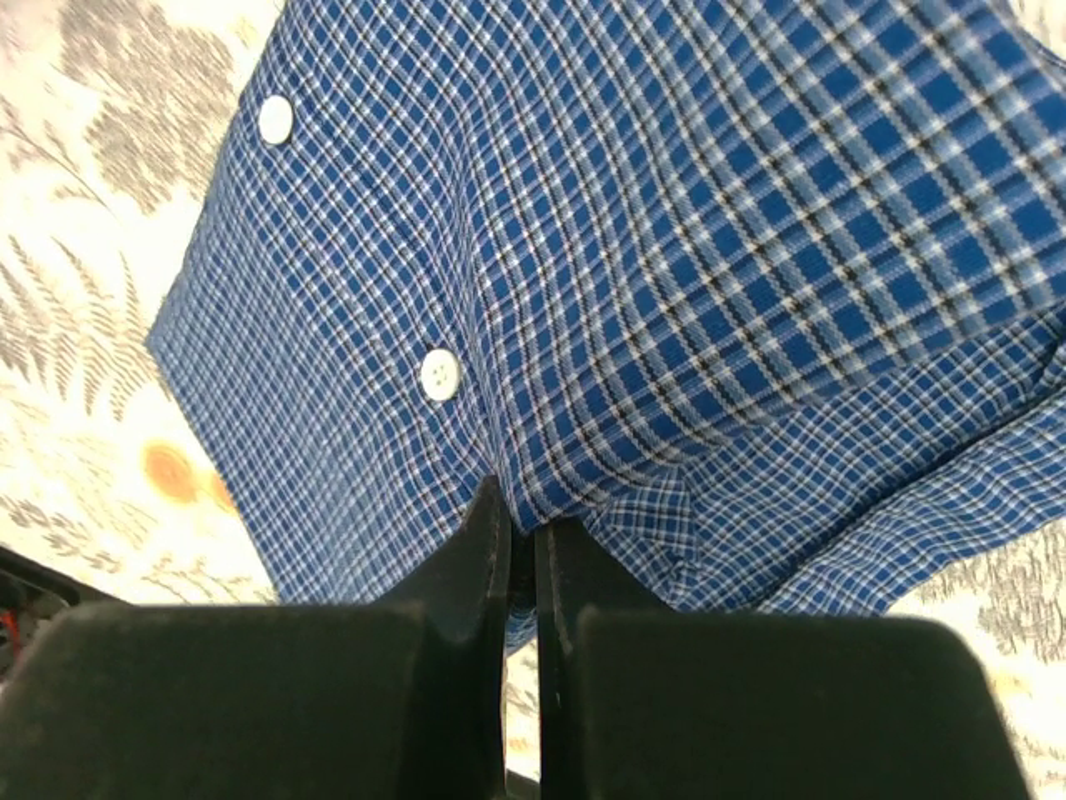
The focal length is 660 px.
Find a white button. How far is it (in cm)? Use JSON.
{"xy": [442, 370], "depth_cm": 15.1}
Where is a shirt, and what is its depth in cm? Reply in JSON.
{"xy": [727, 254], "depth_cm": 9.1}
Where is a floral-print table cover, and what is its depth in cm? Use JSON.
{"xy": [120, 90], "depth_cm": 26.9}
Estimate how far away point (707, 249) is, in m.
0.092
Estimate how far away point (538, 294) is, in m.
0.116
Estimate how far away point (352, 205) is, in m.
0.152
